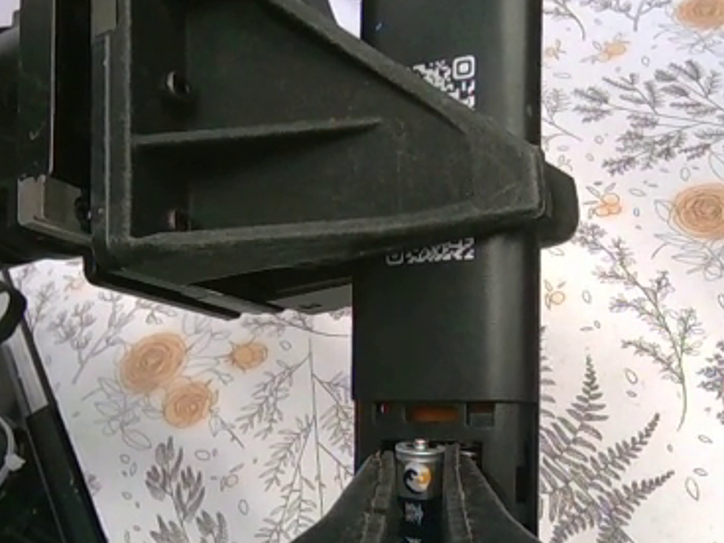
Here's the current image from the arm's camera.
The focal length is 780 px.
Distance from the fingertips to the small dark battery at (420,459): 0.010 m.
